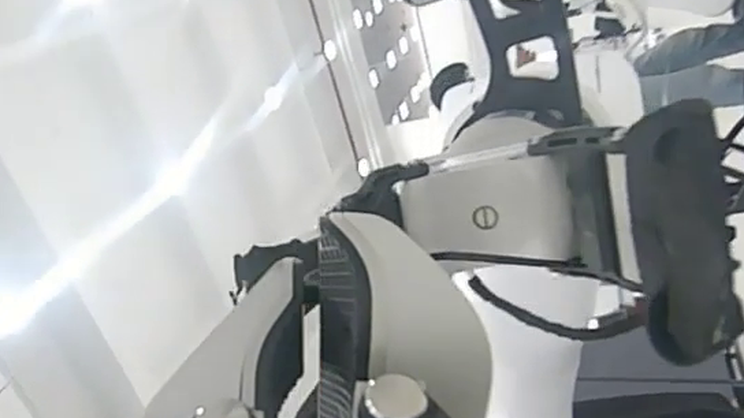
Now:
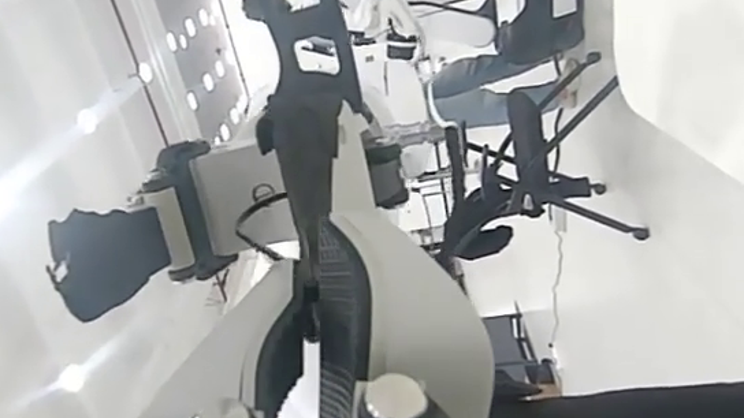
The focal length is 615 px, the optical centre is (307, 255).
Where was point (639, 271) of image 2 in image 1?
out of view
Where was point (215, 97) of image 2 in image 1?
[397, 75]
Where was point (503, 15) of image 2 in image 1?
out of view
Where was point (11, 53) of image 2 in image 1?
[211, 34]
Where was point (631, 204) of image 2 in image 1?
out of view
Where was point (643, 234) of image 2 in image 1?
out of view
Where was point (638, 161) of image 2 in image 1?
out of view
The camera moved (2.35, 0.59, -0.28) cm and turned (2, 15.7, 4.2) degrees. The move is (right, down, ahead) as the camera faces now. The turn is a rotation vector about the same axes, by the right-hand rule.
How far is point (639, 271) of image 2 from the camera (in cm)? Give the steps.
Same point in image 1: out of view, so can't triangulate
Estimated depth ≈ 254.0 cm
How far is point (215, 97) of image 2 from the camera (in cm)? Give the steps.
Same point in image 1: (397, 75)
Lens distortion: small
Without the rotation = (397, 75) rotated by (-2, -15.7, -4.2) degrees = (215, 98)
Disparity in y = 98 - 97 = 1 px, too small to triangulate
Estimated depth ≈ 729.8 cm
